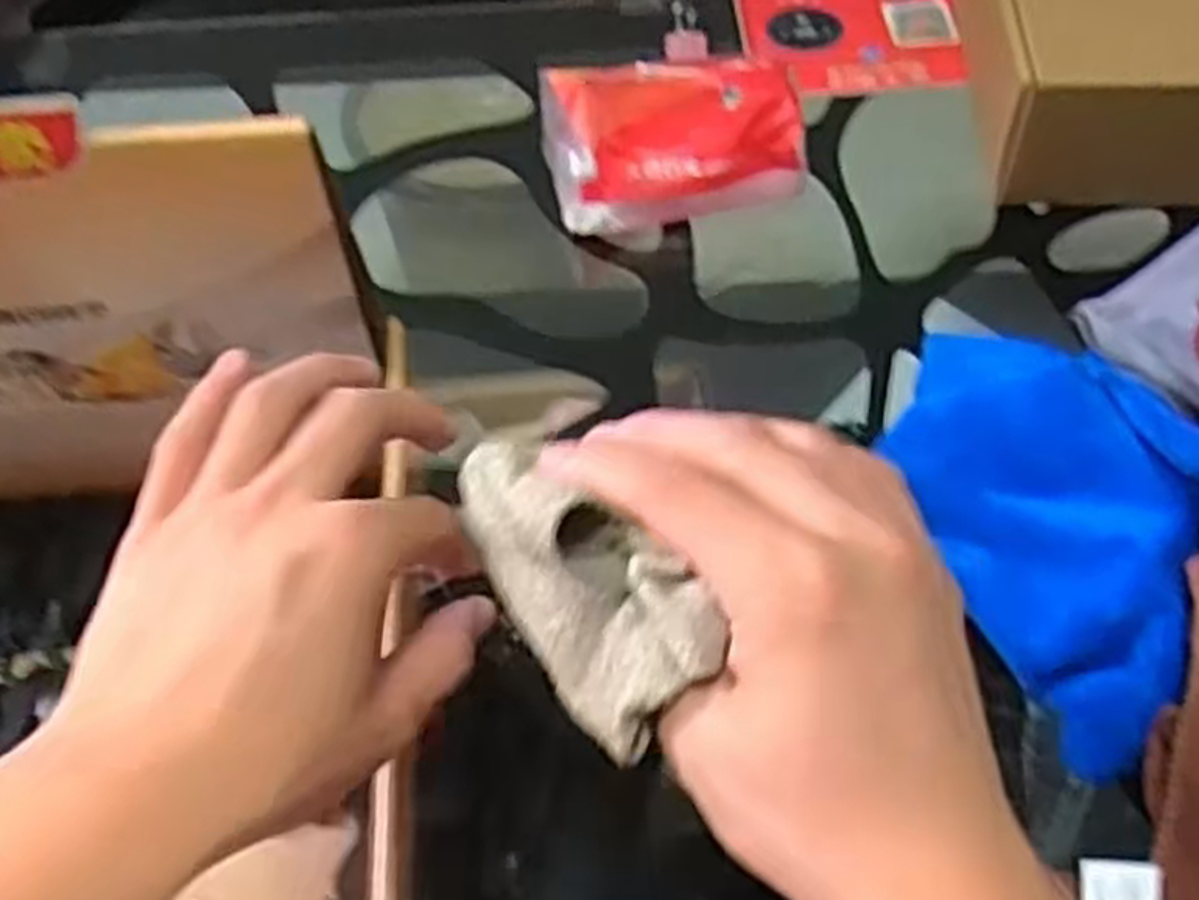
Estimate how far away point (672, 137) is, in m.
0.652
